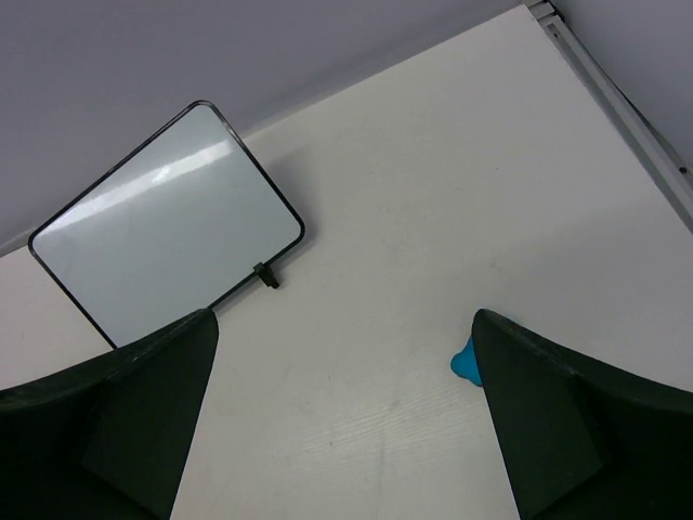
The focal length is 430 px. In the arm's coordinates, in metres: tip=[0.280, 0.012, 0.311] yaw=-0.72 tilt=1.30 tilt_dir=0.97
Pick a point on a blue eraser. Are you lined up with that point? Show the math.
Blue eraser: pixel (462, 363)
Where the gripper would land if lowered vertically: (463, 395)
Error right in the picture ≈ 0.005 m
Error up in the picture ≈ 0.027 m
Picture right, in the arm's axes = (cos(yaw), sin(yaw)) = (cos(-0.72), sin(-0.72)) = (0.752, -0.659)
Picture up, in the arm's axes = (-sin(yaw), cos(yaw)) = (0.659, 0.752)
Move = error right × picture right + error up × picture up = 0.005 × (0.752, -0.659) + 0.027 × (0.659, 0.752) = (0.022, 0.017) m
New position = tip + move = (0.280, 0.012) + (0.022, 0.017) = (0.302, 0.029) m
Distance to move = √(0.022² + 0.017²) = 0.028 m
Lined up (within 0.02 m)? 0.028 ≥ 0.02, so no
